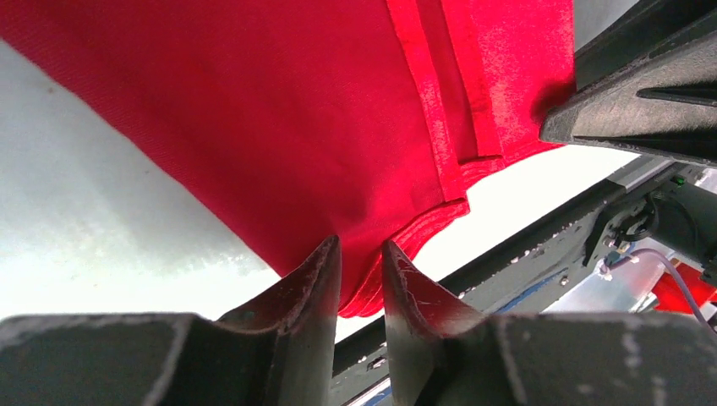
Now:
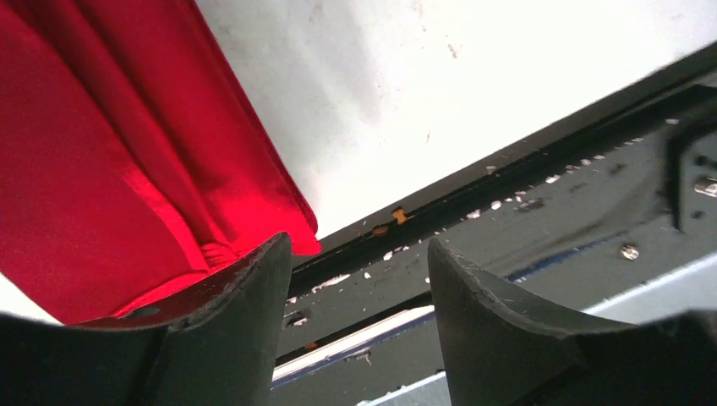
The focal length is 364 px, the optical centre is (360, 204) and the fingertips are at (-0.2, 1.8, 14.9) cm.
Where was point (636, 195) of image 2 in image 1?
[577, 245]
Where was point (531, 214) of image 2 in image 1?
[537, 258]
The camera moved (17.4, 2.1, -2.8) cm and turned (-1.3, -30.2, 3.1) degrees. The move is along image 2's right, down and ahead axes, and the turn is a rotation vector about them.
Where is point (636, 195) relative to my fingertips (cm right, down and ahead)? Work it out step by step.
Same point in image 1: (577, 245)
Lens distortion: small
Corrected for the turn = (577, 245) rotated by (1.3, 30.2, -3.1) degrees = (1019, 236)
Shift in x = 1019 − 636 = 383 px
Pixels from centre = 1019 − 360 = 659 px
Depth = (focal length × move right − pixels from centre × move ahead) / shift = (364 × 17.4 − 659 × (-2.8)) / 383 = (6333.6 − (-1845.2)) / 383 = 8178.8 / 383 = 21.4 cm
Right of the camera ≈ 16.4 cm
Down from the camera ≈ -0.5 cm
Offset = (right, down, depth) − fingertips = (16.4, -0.5, 21.4) − (-0.2, 1.8, 14.9) = (16.6, -2.3, 6.5) cm
Would closing now pinch that exact spot? no
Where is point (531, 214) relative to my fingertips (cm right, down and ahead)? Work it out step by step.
Same point in image 1: (537, 258)
Lens distortion: small
Corrected for the turn = (537, 258) rotated by (1.3, 30.2, -3.1) degrees = (906, 257)
Shift in x = 906 − 531 = 375 px
Pixels from centre = 906 − 360 = 546 px
Depth = (focal length × move right − pixels from centre × move ahead) / shift = (364 × 17.4 − 546 × (-2.8)) / 375 = (6333.6 − (-1528.8)) / 375 = 7862.4 / 375 = 21.0 cm
Right of the camera = (x − centre x) × depth / focal length = (531 − 360) × 21.0 / 364 = 9.9 cm
Down from the camera = (y − centre y) × depth / focal length = (214 − 204) × 21.0 / 364 = 0.6 cm
Offset = (right, down, depth) − fingertips = (9.9, 0.6, 21.0) − (-0.2, 1.8, 14.9) = (10.1, -1.2, 6.1) cm
Would closing now pinch that exact spot? no
